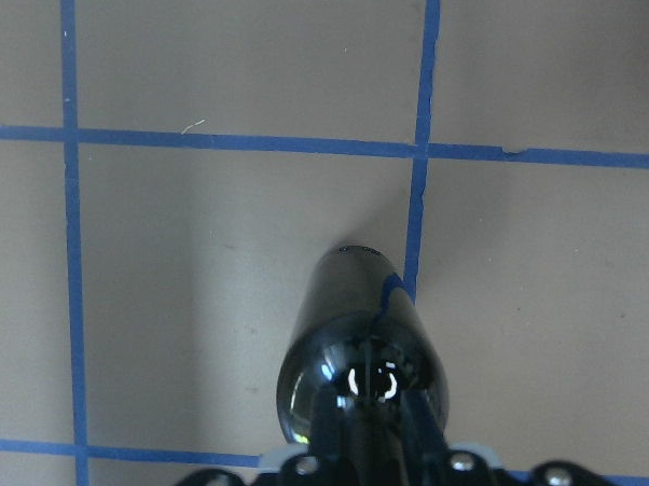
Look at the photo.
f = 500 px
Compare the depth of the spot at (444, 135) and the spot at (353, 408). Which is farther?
spot at (444, 135)

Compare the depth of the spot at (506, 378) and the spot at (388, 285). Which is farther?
spot at (506, 378)

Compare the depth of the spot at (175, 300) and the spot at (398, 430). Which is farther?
spot at (175, 300)

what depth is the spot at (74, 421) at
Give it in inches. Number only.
15.2

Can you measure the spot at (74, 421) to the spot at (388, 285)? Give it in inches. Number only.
10.9

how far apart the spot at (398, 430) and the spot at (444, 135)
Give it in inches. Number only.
8.8

